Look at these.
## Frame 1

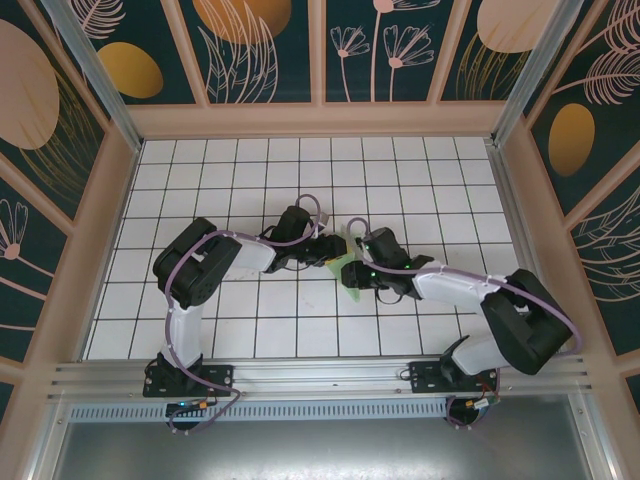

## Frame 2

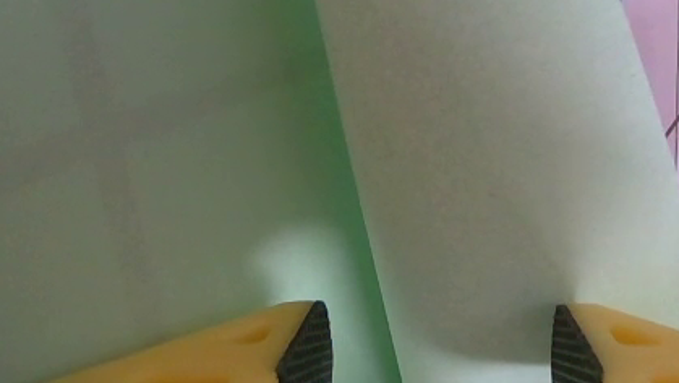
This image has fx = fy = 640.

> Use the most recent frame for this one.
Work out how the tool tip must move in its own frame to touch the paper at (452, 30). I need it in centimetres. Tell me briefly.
0.1 centimetres right, 4.3 centimetres up and 1.0 centimetres forward in the hand's frame.
